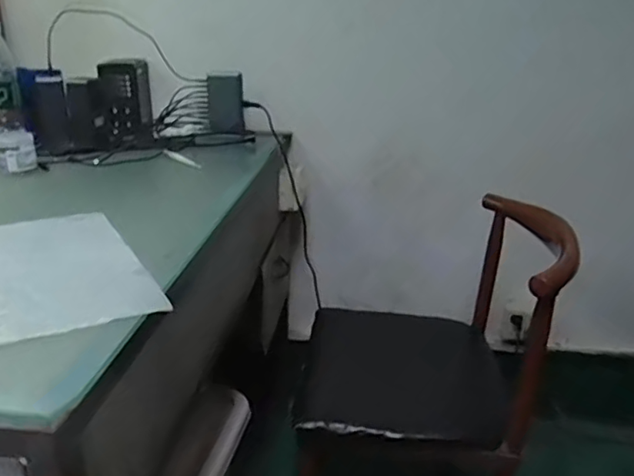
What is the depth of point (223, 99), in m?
1.204
